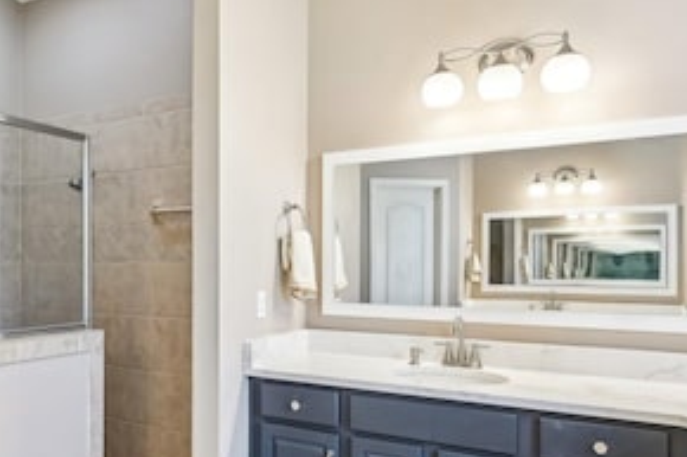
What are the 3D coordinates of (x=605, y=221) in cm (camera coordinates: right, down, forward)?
(99, -1, 274)

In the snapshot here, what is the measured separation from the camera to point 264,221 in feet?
8.97

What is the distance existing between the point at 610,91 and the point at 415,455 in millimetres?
1600

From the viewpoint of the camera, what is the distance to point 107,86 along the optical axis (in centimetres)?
352

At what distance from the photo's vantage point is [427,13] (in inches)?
119

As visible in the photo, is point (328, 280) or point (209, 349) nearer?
point (209, 349)

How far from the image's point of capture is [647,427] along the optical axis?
2.12 m

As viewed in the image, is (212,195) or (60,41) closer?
(212,195)

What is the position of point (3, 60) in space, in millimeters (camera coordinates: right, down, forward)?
(-2168, -1075, 3695)

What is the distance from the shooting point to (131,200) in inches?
134

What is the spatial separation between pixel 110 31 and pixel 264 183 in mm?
1605

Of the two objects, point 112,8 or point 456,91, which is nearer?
point 456,91

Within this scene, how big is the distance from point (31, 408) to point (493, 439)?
1.75 m

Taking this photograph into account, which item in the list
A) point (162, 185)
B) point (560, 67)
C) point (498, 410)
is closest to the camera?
point (498, 410)

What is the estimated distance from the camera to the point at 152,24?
3424 millimetres

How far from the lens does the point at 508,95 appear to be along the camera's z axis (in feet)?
9.30

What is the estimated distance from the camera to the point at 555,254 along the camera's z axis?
2.80 metres

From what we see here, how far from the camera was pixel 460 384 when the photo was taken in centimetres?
246

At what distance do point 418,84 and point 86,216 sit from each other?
1669 millimetres

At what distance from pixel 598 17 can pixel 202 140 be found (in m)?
1.62

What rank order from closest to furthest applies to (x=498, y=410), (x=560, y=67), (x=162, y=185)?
(x=498, y=410) → (x=560, y=67) → (x=162, y=185)

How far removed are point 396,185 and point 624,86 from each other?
939 mm

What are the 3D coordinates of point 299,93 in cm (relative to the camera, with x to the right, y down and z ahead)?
(-25, -65, 312)
